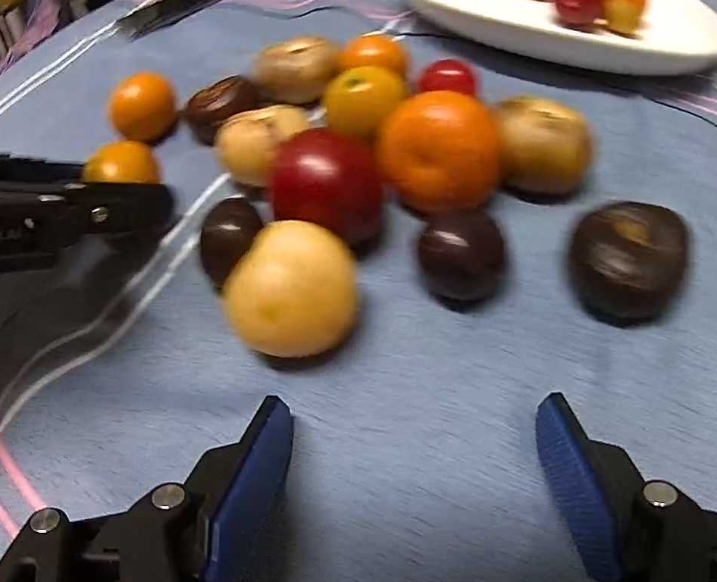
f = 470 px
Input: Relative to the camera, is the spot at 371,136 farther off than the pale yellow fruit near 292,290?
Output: Yes
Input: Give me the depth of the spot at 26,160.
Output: 16.0 cm
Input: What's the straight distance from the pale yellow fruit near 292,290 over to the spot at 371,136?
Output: 8.2 cm
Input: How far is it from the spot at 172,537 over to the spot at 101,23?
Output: 50.2 cm
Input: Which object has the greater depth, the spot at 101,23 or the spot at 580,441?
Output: The spot at 101,23
